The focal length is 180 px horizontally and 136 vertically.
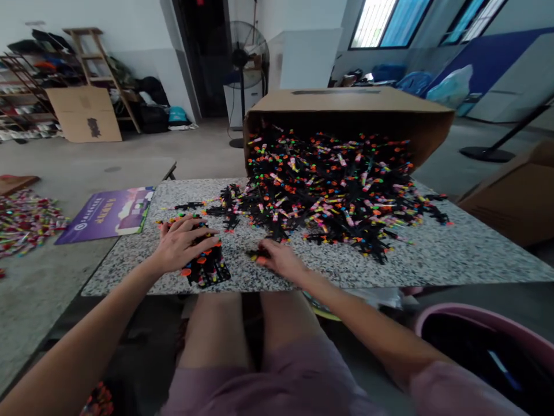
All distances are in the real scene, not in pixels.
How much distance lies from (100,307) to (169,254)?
0.364ft

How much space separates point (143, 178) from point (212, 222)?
516 mm

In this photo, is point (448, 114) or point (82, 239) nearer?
point (82, 239)

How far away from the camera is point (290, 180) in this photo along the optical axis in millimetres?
585

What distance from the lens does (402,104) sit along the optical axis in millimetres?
569

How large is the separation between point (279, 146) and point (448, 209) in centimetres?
64.7

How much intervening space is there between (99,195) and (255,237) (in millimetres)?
684

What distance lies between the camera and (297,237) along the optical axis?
53.5cm

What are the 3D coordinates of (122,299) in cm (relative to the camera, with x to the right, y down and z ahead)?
(-20.7, 16.2, 21.1)

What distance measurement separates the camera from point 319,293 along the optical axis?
349 mm

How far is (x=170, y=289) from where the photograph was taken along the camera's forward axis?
382 millimetres

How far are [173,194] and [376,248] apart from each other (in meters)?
0.717

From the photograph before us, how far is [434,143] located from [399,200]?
235mm

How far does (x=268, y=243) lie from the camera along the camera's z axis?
0.397 metres

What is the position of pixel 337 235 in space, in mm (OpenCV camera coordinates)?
(157, 99, 520)

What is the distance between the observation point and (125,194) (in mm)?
638

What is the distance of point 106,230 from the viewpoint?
0.492 meters

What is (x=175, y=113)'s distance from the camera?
2471 millimetres

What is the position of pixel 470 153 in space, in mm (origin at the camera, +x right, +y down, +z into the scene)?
(2218, -836, 2486)
